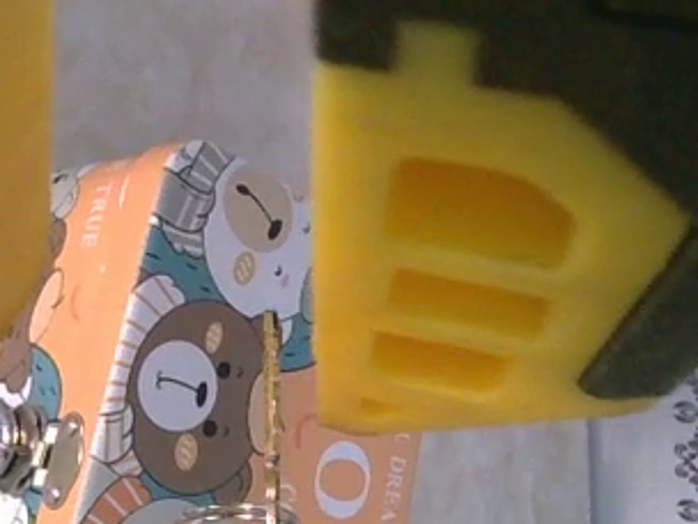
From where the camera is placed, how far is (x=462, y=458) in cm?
45.7

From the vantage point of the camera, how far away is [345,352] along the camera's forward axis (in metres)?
0.073

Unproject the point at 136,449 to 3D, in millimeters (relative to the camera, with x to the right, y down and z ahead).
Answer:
(-51, 45, 214)

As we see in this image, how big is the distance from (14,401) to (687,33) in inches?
9.11

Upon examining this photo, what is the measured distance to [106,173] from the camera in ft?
0.798

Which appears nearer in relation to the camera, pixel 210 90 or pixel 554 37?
pixel 554 37

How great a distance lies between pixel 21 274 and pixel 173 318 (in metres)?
0.125

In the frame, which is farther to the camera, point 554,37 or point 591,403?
point 591,403

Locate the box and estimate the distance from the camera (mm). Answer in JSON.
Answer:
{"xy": [194, 368], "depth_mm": 229}

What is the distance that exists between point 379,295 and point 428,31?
0.090ft

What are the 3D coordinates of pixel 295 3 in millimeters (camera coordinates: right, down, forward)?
(-23, -106, 369)

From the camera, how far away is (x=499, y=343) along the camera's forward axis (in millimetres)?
64

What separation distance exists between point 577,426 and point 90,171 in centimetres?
38.7

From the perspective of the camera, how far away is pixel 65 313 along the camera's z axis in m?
0.234

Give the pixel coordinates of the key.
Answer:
[274,368]

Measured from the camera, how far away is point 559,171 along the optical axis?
4.4cm

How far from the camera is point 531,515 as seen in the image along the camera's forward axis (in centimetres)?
50.8

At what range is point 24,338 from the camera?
0.795 feet
